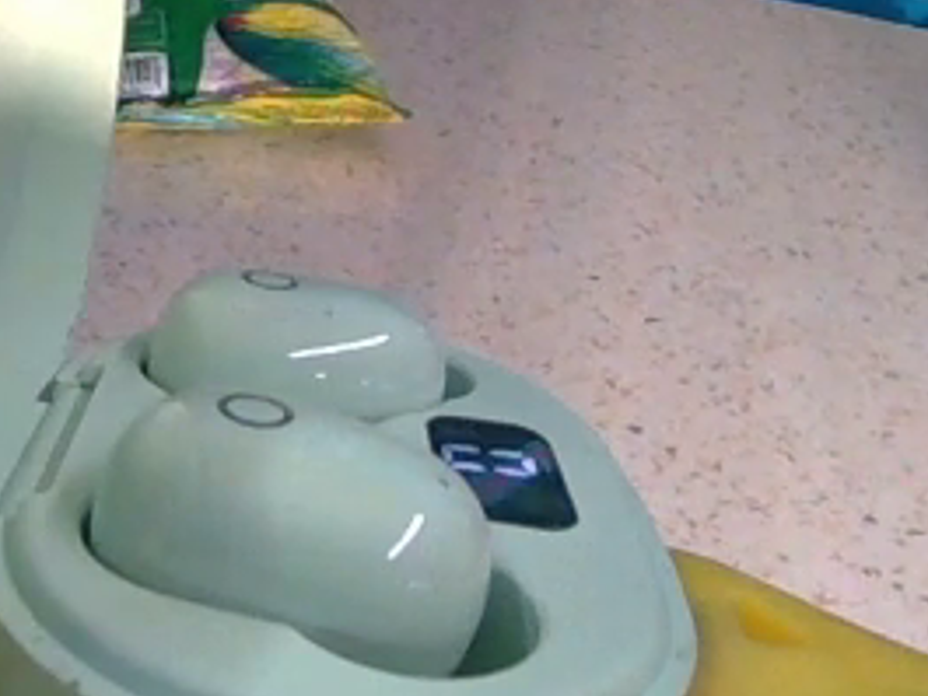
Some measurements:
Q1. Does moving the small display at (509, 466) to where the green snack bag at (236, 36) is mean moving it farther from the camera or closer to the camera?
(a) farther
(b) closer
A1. (a) farther

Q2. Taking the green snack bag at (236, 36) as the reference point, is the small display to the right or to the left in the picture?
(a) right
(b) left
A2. (a) right

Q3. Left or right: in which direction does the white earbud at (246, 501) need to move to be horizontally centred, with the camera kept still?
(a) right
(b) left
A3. (a) right

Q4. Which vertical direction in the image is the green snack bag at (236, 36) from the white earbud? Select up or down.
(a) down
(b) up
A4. (b) up

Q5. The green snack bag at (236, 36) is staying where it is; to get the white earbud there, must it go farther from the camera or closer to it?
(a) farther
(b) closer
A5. (a) farther

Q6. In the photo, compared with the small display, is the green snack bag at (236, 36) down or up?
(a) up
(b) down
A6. (a) up

